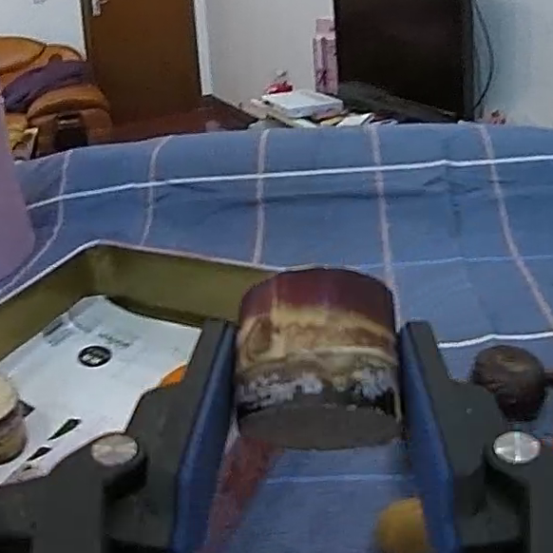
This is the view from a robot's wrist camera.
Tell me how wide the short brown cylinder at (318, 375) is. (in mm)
30 mm

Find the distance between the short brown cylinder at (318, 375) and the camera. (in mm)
100 mm

